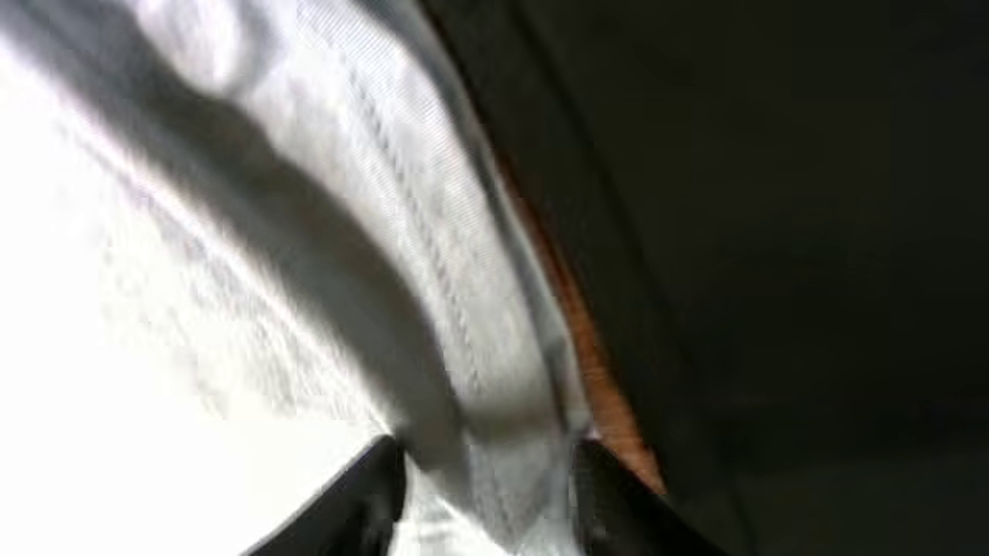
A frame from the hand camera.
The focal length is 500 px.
<question>fingertips—the fabric at pixel (280,301) distance? [cm]</question>
<answer>~5.3cm</answer>
